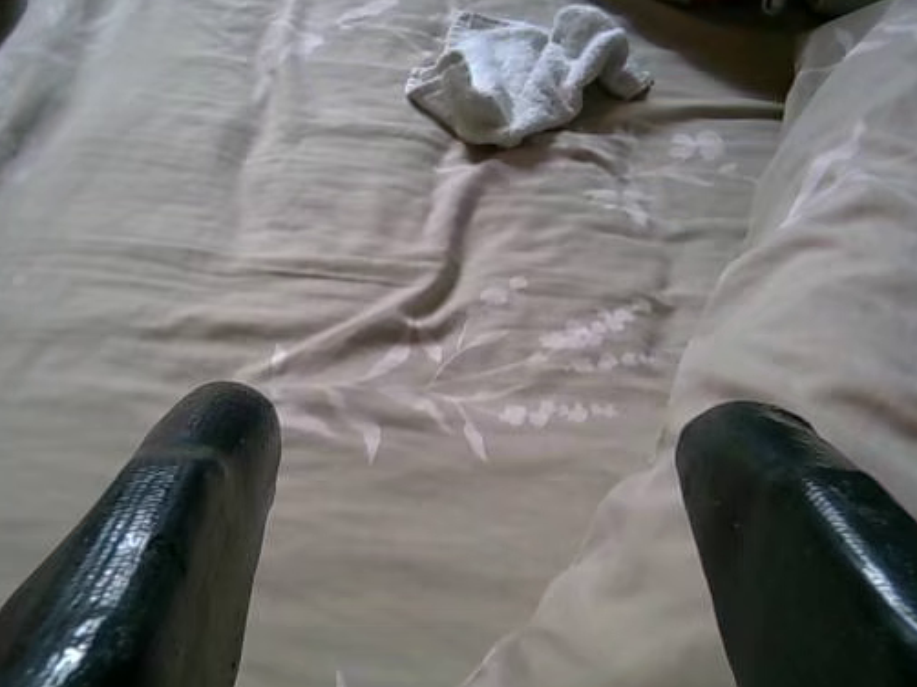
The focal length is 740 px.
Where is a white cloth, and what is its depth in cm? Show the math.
Pixel: (523, 75)
Endpoints: (416, 107), (621, 27)
Size in the image = sqrt((621 - 416)^2 + (107 - 27)^2) = 220 px
Actual size ≈ 17.3 cm
Distance from the camera = focal length * actual size / size in the image = 740 * 17.3 / 220 = 58.2 cm
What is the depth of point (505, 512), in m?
0.369
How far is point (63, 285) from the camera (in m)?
0.437
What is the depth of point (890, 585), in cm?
6.2
